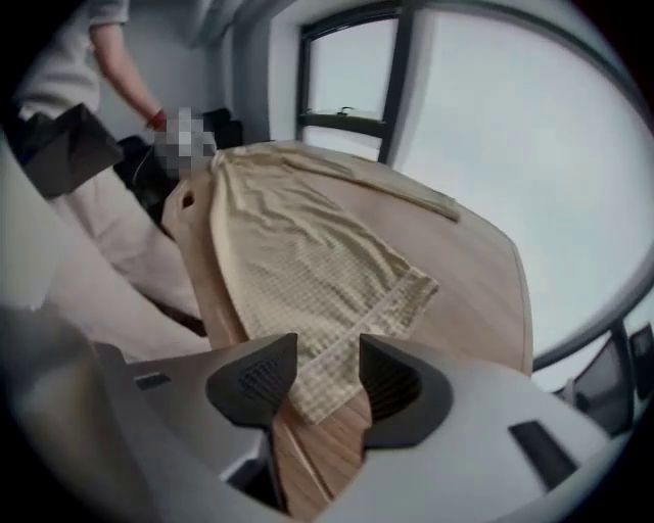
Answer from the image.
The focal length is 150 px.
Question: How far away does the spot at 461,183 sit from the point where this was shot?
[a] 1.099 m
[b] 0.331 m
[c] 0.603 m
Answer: c

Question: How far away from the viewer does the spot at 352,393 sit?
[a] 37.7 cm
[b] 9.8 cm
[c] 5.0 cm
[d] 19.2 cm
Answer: b

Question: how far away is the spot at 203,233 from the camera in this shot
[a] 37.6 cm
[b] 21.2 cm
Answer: b

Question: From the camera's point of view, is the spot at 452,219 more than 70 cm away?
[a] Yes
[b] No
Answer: b

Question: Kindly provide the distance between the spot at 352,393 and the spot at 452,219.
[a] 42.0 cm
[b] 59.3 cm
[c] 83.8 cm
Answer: a

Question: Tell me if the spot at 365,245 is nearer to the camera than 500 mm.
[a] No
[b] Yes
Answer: b

